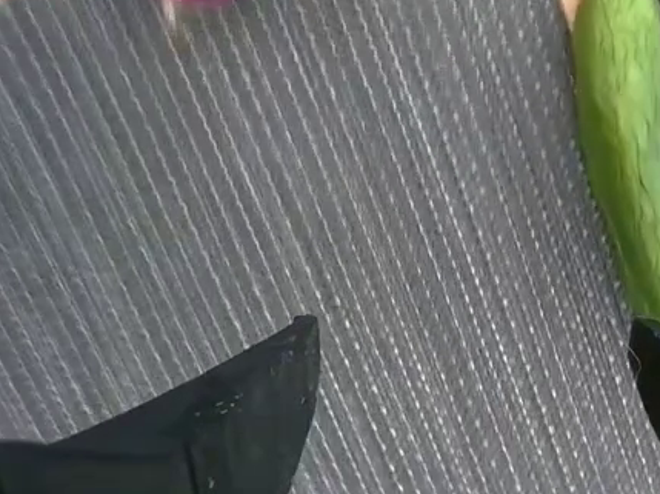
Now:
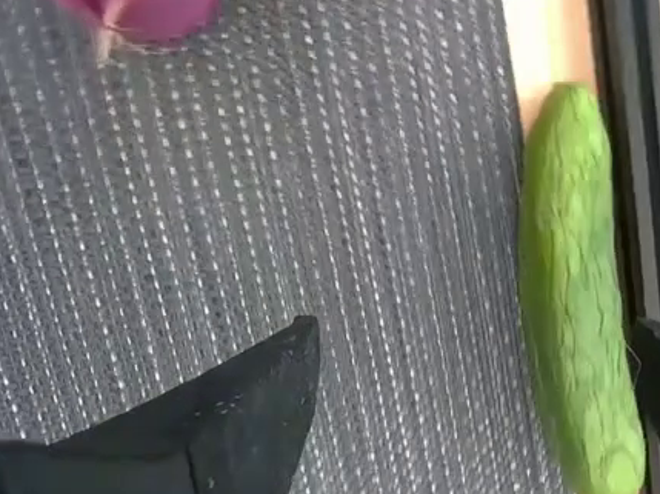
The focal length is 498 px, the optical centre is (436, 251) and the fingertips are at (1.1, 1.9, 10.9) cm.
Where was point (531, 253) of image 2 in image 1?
[595, 137]
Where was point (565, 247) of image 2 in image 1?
[629, 119]
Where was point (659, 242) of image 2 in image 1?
out of view
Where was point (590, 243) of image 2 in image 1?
[654, 111]
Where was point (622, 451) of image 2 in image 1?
out of view
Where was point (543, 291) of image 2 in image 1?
[614, 170]
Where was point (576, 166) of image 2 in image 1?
[627, 34]
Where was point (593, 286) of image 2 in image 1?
out of view
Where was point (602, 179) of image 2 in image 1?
[657, 43]
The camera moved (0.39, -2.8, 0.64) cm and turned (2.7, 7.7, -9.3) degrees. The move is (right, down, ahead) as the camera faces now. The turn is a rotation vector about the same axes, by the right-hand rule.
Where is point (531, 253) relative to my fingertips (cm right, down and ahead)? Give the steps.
Match in image 1: (595, 137)
Lens distortion: small
Without the rotation = (595, 137) rotated by (-2.7, -7.7, 9.3) degrees = (537, 186)
Shift in y = 186 - 253 = -67 px
Pixels from centre = 186 - 251 = -65 px
Depth = (focal length * move down - pixels from centre * move ahead) / shift = (498 * (-2.8) - (-65) * 0.64) / (-67) = (-1394.4 - (-41.6)) / (-67) = -1352.8 / (-67) = 20.2 cm
Right of the camera = (x - centre x) * depth / focal length = (531 - 436) * 20.2 / 498 = 3.9 cm
Down from the camera = (y - centre y) * depth / focal length = (253 - 251) * 20.2 / 498 = 0.1 cm
From the fingertips = (right, down, depth) - fingertips = (3.9, 0.1, 20.2) - (1.1, 1.9, 10.9) = (2.8, -1.8, 9.3) cm
If I closed now, would that point be between the fingertips? no
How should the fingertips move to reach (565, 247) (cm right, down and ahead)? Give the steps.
Match in image 1: (629, 119)
Lens distortion: small
Without the rotation = (629, 119) rotated by (-2.7, -7.7, 9.3) degrees = (570, 175)
Shift in y = 175 - 247 = -72 px
Pixels from centre = 175 - 251 = -76 px
Depth = (focal length * move down - pixels from centre * move ahead) / shift = (498 * (-2.8) - (-76) * 0.64) / (-72) = (-1394.4 - (-48.64)) / (-72) = -1345.76 / (-72) = 18.7 cm
Right of the camera = (x - centre x) * depth / focal length = (565 - 436) * 18.7 / 498 = 4.8 cm
Down from the camera = (y - centre y) * depth / focal length = (247 - 251) * 18.7 / 498 = -0.2 cm
From the fingertips = (right, down, depth) - fingertips = (4.8, -0.2, 18.7) - (1.1, 1.9, 10.9) = (3.7, -2.1, 7.8) cm
If I closed now, would that point be between the fingertips? no
